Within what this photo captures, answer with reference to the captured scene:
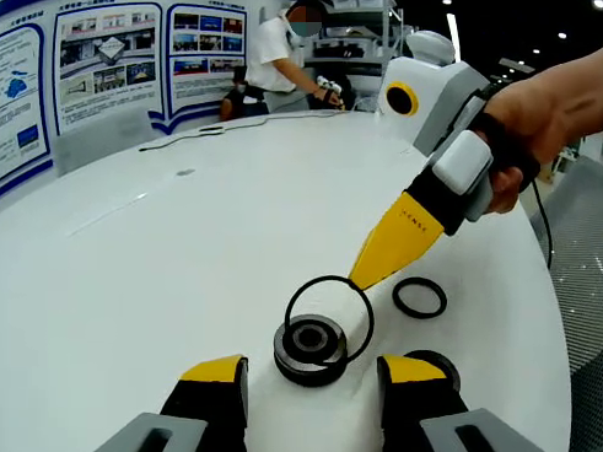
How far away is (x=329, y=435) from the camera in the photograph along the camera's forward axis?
10.1 cm

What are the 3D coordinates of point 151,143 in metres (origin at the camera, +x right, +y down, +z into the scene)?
(-0.558, -0.314, 0.822)

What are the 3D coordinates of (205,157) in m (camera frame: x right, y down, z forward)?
(-0.219, -0.157, 0.554)

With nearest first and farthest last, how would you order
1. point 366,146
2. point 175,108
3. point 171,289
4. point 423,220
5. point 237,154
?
point 423,220 → point 171,289 → point 237,154 → point 366,146 → point 175,108

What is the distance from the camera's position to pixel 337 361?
12.5 centimetres

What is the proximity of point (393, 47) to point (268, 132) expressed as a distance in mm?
2466

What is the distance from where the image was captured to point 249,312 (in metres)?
0.179

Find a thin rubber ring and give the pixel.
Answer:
(324, 279)

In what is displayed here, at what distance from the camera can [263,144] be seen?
646 mm

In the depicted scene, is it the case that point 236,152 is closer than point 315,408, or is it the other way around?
point 315,408

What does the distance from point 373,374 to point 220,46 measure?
9.288 feet

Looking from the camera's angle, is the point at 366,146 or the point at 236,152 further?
the point at 366,146

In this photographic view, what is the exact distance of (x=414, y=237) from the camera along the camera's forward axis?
0.362ft

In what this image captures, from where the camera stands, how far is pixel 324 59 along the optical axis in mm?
2167

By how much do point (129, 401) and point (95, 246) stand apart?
223 mm

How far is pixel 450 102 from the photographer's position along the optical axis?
13.5 centimetres

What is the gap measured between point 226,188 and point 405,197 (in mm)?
319

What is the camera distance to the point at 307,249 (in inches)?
9.67
